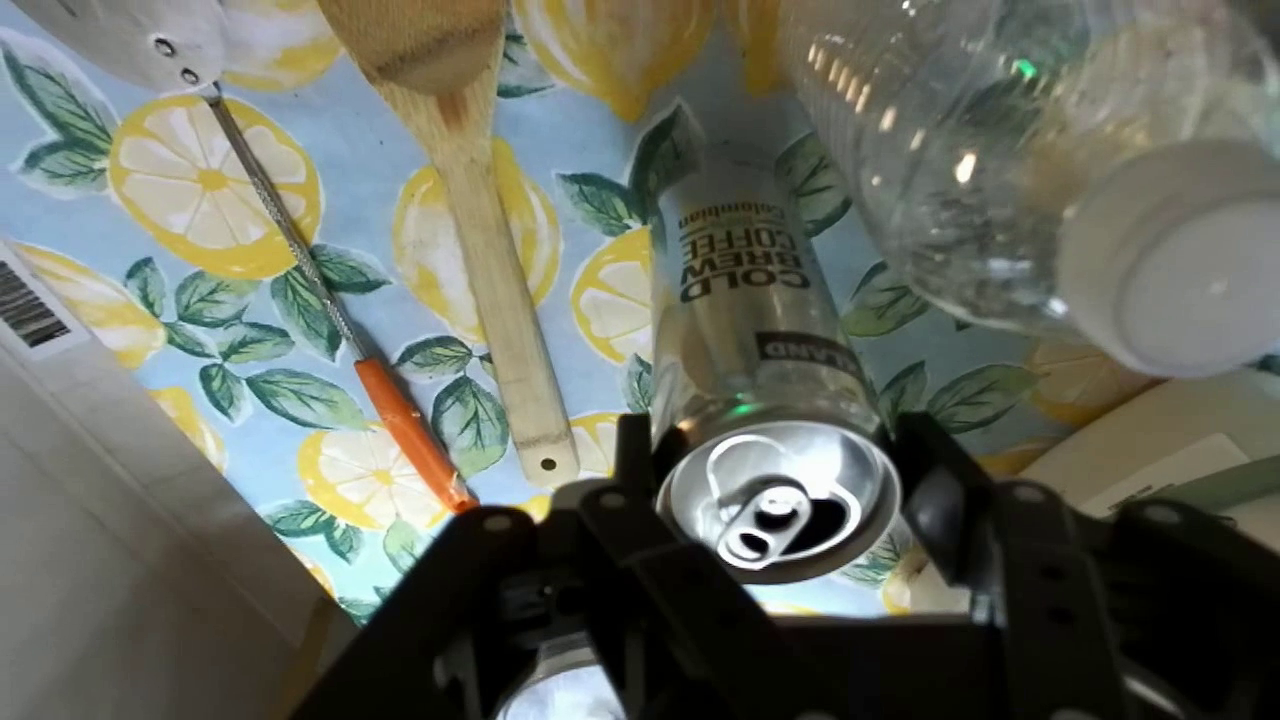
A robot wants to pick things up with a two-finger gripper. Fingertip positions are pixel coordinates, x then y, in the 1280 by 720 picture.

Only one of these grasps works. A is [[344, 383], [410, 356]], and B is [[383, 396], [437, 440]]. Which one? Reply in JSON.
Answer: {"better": "A", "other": "too_narrow"}

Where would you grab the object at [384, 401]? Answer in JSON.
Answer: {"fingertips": [[342, 409], [449, 378]]}

